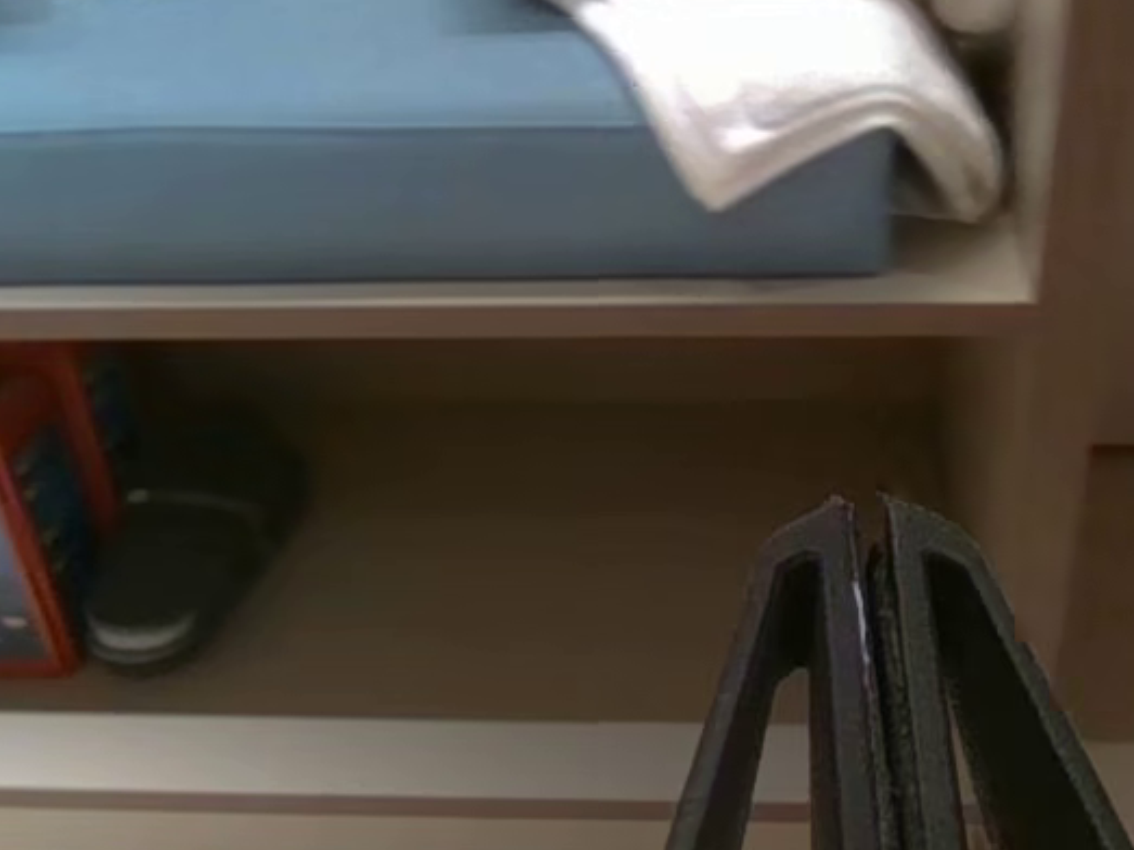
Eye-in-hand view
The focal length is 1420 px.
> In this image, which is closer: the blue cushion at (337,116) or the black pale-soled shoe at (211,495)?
the blue cushion
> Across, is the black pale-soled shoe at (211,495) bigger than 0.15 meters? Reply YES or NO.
NO
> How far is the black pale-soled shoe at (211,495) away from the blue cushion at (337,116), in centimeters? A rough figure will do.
~47 centimeters
